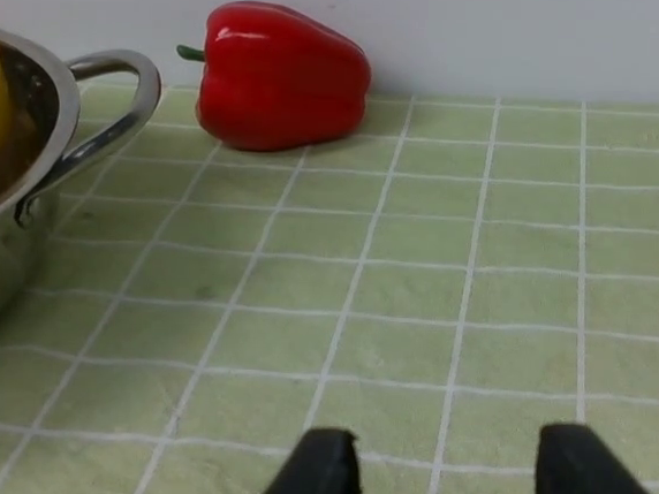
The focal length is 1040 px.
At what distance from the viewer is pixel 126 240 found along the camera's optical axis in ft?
1.610

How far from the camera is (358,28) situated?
0.577m

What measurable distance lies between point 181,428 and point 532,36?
29.6 centimetres

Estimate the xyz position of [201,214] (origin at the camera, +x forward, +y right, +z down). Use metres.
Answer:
(0.503, -0.061, -0.015)

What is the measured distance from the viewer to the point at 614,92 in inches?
22.12

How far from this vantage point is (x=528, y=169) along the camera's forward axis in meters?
0.510

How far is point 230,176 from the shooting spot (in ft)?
1.742

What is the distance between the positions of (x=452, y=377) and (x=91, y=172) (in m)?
0.247

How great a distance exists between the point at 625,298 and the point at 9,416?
9.46 inches

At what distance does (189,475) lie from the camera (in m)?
0.362

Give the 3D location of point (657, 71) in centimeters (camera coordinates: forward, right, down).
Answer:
(54.8, 17.6, -9.4)

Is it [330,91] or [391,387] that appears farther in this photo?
[330,91]

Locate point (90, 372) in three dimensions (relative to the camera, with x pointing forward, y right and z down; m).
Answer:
(0.414, -0.092, 0.048)

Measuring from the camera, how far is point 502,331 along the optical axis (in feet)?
1.334

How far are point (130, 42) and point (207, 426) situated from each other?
1.019 ft

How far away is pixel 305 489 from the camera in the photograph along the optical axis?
99 millimetres

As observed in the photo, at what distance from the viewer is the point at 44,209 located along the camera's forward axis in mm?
421

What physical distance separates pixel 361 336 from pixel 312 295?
0.036 metres

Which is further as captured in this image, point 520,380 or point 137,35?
point 137,35

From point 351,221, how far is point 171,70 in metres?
0.198

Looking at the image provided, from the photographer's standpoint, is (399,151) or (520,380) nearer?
(520,380)
